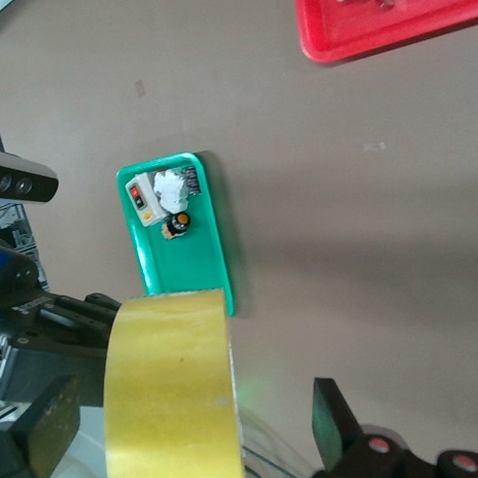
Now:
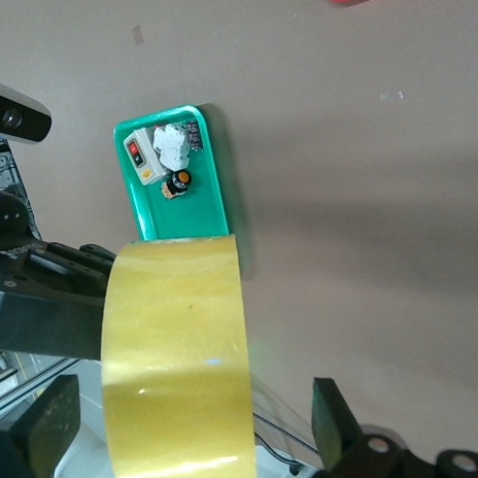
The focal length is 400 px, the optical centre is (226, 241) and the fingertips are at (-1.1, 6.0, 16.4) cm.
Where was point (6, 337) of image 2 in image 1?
[19, 390]
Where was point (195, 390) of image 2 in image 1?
[186, 437]
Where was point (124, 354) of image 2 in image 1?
[123, 404]
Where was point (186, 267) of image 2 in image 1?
[179, 322]
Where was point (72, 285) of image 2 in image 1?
[78, 338]
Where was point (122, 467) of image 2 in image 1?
out of view
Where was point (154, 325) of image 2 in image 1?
[149, 377]
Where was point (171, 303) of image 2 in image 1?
[165, 356]
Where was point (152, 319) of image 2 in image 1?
[148, 372]
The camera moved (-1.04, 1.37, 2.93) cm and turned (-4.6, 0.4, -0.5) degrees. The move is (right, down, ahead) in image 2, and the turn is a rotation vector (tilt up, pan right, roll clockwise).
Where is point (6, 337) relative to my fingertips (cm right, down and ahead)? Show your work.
Same point in image 1: (19, 390)
Lens distortion: small, but the parallax is too slight for a reliable depth
Depth by eye ≈ 17.8 cm
Right of the camera = (x - centre x) * depth / focal length = (6 - 226) * 17.8 / 400 = -9.8 cm
Down from the camera = (y - centre y) * depth / focal length = (337 - 241) * 17.8 / 400 = 4.3 cm
From the fingertips = (right, down, depth) - fingertips = (-9.8, 4.3, 17.8) - (-1.1, 6.0, 16.4) = (-8.7, -1.7, 1.4) cm
Between the fingers? no
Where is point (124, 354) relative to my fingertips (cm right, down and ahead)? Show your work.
Same point in image 1: (123, 404)
Lens distortion: small
Corrected for the turn = (123, 404) rotated by (4.6, -0.4, 0.5) degrees = (122, 367)
Shift in y = 367 - 354 = 13 px
Pixels from centre = 367 - 241 = 126 px
Depth = (focal length * move down - pixels from centre * move ahead) / shift = (400 * 1.37 - 126 * 2.93) / 13 = (548 - 369.18) / 13 = 178.82 / 13 = 13.8 cm
Right of the camera = (x - centre x) * depth / focal length = (124 - 226) * 13.8 / 400 = -3.5 cm
Down from the camera = (y - centre y) * depth / focal length = (354 - 241) * 13.8 / 400 = 3.9 cm
From the fingertips = (right, down, depth) - fingertips = (-3.5, 3.9, 13.8) - (-1.1, 6.0, 16.4) = (-2.4, -2.1, -2.6) cm
Between the fingers? no
